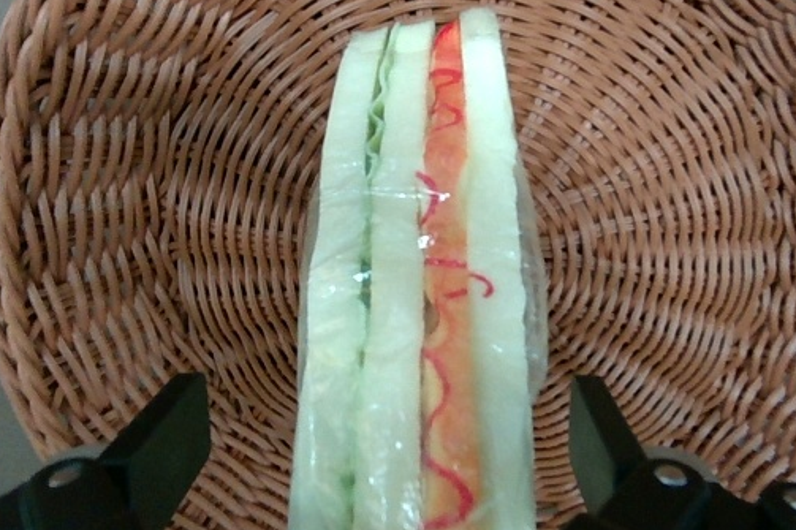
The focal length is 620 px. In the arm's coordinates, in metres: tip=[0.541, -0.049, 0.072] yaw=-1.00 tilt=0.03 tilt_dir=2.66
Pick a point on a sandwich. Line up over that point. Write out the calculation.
Sandwich: pixel (421, 355)
Where the gripper would land: (394, 385)
Error right in the image ≈ 0.009 m
Error up in the image ≈ 0.024 m
Image right, in the arm's axes = (cos(yaw), sin(yaw)) = (cos(-1.00), sin(-1.00)) = (0.540, -0.841)
Image up, in the arm's axes = (-sin(yaw), cos(yaw)) = (0.841, 0.540)
Move = error right × image right + error up × image up = 0.009 × (0.540, -0.841) + 0.024 × (0.841, 0.540) = (0.025, 0.005) m
Goal = tip + move = (0.541, -0.049) + (0.025, 0.005) = (0.566, -0.044) m
Length of the move = √(0.025² + 0.005²) = 0.025 m
Lined up before the move (within 0.02 m)? 0.025 ≥ 0.02, so no
